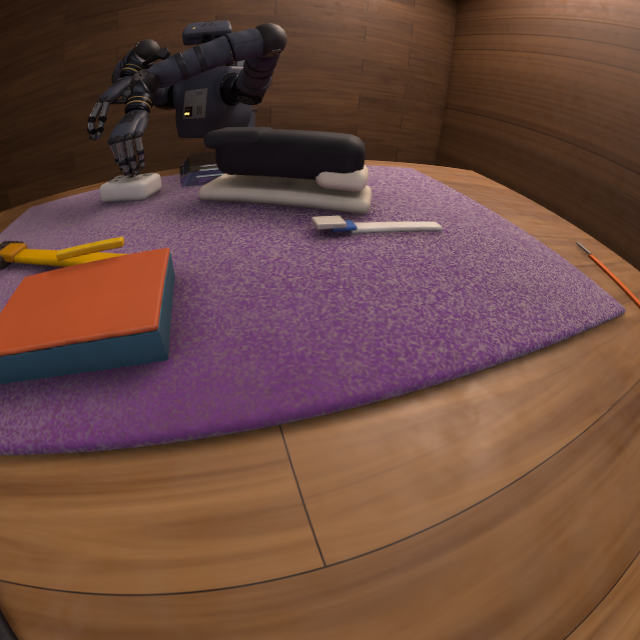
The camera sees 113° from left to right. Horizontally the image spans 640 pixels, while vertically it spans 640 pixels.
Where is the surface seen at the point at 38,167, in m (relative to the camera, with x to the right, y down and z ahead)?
(-1.921, -1.040, 1.435)

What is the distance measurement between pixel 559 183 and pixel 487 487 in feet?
6.341

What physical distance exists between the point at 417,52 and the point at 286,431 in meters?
2.672

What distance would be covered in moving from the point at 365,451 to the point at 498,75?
244.1cm

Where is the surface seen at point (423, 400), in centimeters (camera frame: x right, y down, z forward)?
(8.5, 6.6, 25.1)

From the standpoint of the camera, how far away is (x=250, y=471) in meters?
0.196

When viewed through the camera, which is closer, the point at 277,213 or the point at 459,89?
the point at 277,213

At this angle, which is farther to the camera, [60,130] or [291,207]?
[60,130]

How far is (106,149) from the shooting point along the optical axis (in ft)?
5.216

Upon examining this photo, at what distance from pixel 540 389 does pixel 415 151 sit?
2546 millimetres

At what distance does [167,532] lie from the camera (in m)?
0.154

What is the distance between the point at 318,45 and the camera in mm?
1590

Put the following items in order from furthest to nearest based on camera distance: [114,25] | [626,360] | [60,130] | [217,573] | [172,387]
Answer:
[60,130] → [114,25] → [626,360] → [172,387] → [217,573]

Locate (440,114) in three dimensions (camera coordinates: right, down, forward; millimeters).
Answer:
(974, -1661, 2125)

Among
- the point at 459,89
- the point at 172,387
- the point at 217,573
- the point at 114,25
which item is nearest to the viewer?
the point at 217,573

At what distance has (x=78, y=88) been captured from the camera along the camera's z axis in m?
1.252

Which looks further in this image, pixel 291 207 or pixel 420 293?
pixel 291 207

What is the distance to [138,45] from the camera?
0.486 meters

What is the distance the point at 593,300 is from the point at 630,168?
1.380 m

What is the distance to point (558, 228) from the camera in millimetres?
700

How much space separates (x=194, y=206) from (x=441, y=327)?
470 millimetres

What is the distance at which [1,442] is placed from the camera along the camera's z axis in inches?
6.16

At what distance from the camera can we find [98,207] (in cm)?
55.4
